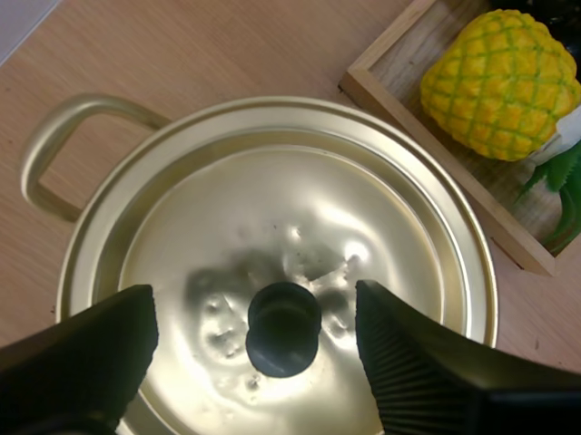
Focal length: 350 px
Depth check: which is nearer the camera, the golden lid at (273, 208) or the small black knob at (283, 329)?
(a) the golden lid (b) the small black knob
b
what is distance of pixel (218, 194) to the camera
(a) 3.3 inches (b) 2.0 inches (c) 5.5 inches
c
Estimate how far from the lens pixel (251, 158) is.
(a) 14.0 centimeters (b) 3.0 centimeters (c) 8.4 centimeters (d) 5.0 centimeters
a
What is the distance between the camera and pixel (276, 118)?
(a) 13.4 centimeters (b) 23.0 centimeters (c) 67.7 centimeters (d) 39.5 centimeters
a
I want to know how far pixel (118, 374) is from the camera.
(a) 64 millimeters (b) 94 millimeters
b
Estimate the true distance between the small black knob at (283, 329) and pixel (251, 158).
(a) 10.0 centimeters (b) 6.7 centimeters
b
